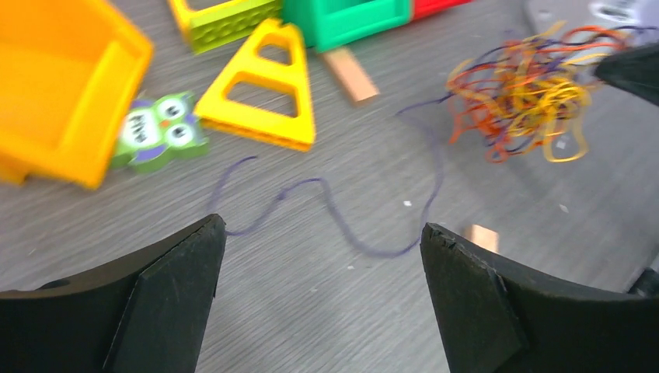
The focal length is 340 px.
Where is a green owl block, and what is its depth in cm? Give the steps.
Position in the image: (161, 135)
Edge pixels: (142, 99), (163, 165)
Size in the image = sqrt((163 - 142)**2 + (165 - 99)**2) = 69 px
True size ~ 5.2 cm
Distance from the camera = focal length * true size / size in the image = 340 * 5.2 / 69 = 25.6 cm
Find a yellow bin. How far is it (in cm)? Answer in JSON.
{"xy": [76, 54], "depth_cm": 25.5}
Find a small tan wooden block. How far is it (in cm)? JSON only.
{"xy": [350, 75], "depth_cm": 32.1}
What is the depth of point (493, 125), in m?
0.298
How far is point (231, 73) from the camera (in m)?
0.281
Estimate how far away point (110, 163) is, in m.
0.232
